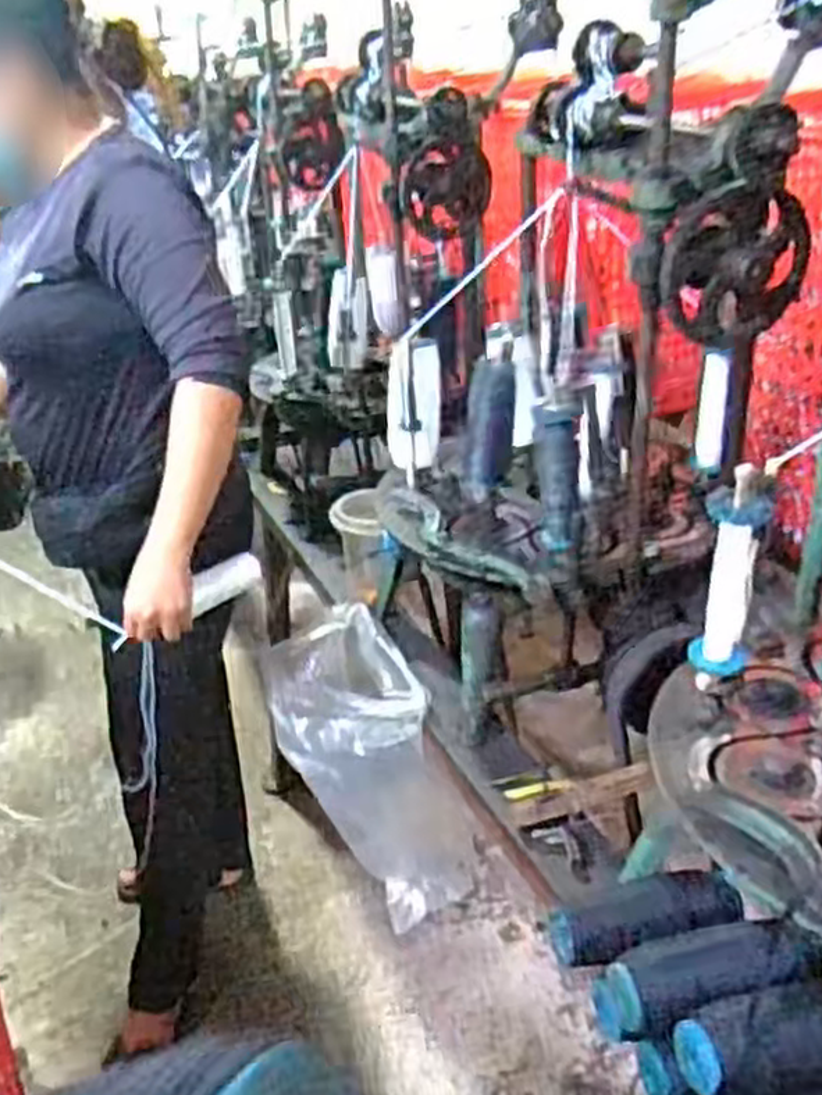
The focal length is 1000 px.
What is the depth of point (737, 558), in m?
0.787
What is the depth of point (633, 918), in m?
0.818
